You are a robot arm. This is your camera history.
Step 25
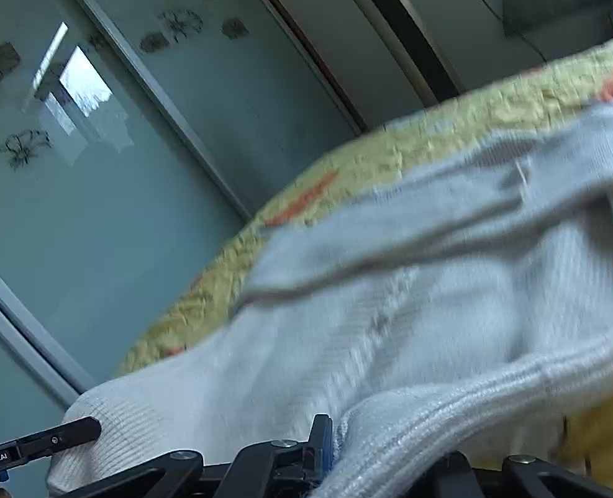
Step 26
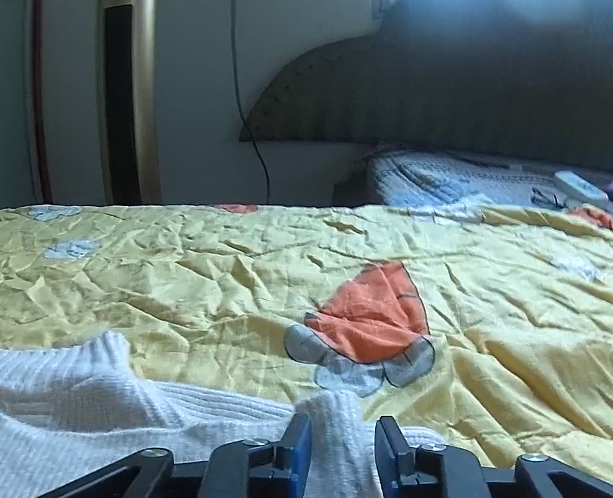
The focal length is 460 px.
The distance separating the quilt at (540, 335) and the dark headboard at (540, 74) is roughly 1261 mm.
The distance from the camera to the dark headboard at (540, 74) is 1241 mm.
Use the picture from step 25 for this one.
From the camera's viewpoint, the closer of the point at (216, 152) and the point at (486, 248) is the point at (486, 248).
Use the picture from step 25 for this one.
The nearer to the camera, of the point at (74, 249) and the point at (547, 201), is the point at (547, 201).
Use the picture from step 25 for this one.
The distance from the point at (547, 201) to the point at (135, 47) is 1329 mm.
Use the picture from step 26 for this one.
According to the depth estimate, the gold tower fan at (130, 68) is 894 mm from the camera.
